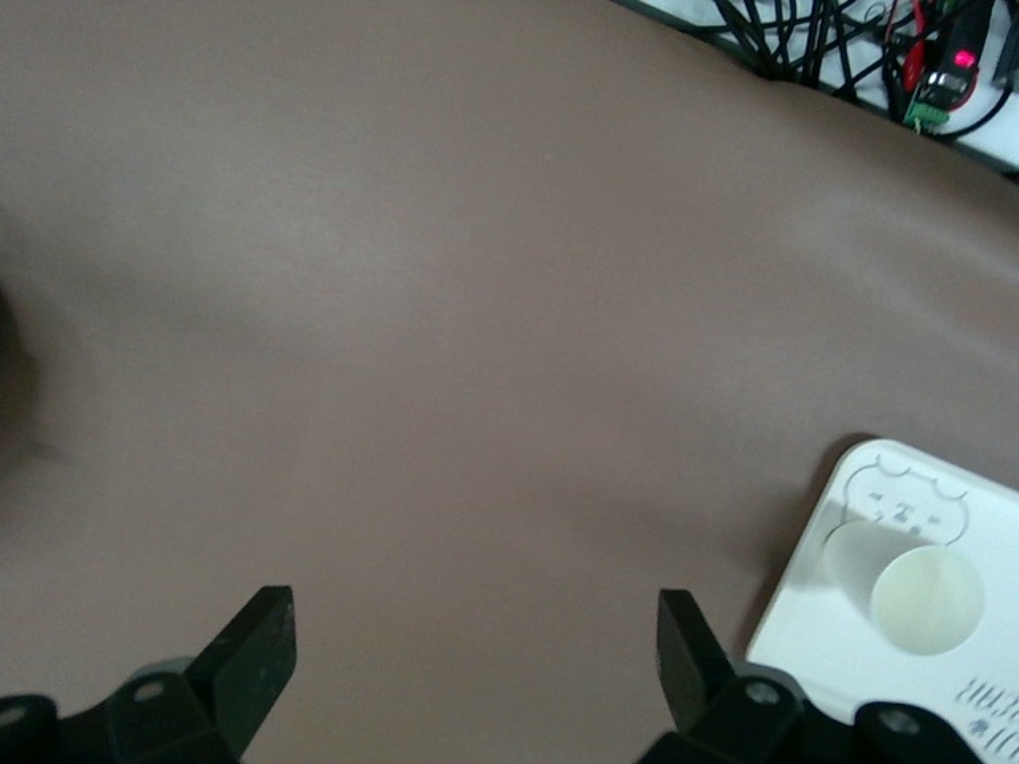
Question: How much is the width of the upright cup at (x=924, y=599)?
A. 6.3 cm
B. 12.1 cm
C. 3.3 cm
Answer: A.

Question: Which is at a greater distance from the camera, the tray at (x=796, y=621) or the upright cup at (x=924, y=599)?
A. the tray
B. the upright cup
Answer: A.

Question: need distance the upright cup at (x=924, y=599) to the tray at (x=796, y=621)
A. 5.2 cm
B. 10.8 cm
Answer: B.

